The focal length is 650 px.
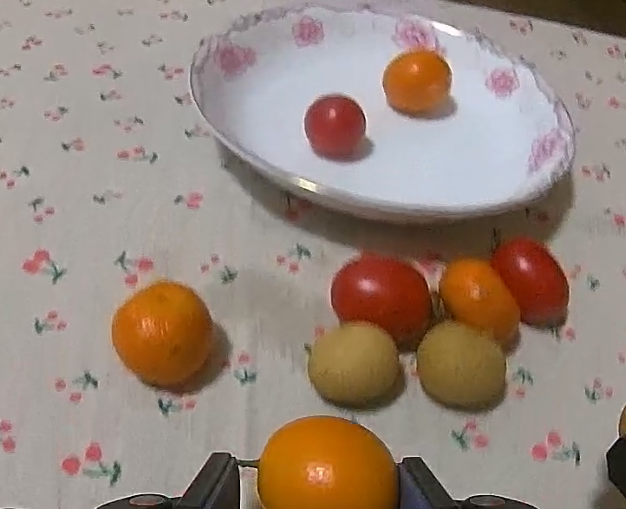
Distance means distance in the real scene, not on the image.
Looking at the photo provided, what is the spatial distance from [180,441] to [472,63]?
27.0 cm

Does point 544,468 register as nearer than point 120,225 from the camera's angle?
Yes

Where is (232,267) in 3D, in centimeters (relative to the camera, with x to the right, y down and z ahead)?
(-3.2, 0.5, 25.8)

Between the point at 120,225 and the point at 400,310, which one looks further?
the point at 120,225

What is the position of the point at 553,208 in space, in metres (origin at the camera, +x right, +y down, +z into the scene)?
(0.119, -0.025, 0.307)

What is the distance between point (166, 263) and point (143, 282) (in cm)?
1.3

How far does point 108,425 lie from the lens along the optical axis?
20.4cm

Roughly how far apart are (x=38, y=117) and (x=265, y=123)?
121 millimetres

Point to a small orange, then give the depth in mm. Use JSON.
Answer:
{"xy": [417, 81], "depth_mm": 325}

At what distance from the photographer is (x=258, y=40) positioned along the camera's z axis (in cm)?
34.5

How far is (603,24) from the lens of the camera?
3.817 feet

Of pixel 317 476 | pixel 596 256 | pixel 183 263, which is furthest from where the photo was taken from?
pixel 596 256

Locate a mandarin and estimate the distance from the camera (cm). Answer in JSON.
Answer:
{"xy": [161, 332], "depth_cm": 20.4}

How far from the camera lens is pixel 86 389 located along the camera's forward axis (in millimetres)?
212

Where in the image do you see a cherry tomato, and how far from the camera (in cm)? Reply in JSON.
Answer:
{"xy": [335, 126], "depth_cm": 29.3}

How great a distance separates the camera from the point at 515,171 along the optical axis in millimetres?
307

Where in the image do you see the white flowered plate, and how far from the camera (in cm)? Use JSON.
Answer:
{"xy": [480, 172], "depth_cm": 31.3}

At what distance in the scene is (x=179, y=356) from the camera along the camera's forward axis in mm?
206

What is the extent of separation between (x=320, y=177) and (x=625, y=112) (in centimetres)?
23.6

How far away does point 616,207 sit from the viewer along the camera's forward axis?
0.318 metres

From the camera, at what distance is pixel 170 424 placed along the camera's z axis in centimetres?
20.7
